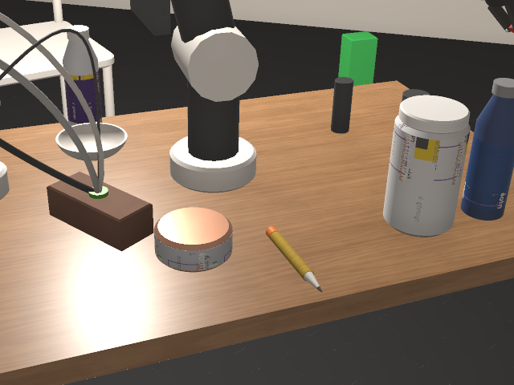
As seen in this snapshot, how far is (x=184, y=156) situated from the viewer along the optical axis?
39.14 inches

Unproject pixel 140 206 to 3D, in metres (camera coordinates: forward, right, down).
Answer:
(0.871, -0.129, 0.016)

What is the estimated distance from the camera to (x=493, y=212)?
3.096ft

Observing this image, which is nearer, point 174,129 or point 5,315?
point 5,315

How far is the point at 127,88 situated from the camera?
3.316 m

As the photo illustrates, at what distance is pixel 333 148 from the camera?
1108 mm

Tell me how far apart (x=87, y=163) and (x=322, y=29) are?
3427 millimetres

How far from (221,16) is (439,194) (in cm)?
32.0

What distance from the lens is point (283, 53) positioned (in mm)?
3768

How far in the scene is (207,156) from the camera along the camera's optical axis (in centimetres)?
98.4

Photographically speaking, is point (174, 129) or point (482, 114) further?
point (174, 129)

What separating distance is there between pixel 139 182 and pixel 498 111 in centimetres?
44.6

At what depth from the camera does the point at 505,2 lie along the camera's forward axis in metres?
1.020

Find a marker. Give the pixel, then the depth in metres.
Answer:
(292, 257), 0.845 metres

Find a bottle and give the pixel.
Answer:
(81, 76)

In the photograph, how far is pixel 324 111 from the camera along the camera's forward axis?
1.222m

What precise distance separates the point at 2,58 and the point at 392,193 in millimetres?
1673

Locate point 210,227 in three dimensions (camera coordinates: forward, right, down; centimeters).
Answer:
(84.9, -5.1, 3.8)

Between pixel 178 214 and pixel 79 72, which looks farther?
pixel 79 72
